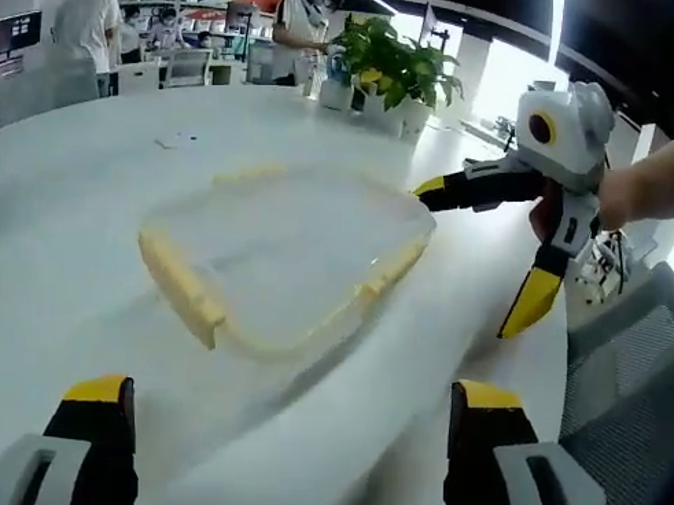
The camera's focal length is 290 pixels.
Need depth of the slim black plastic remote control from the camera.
This image doesn't seem to have a slim black plastic remote control in it.

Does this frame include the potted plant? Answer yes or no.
yes

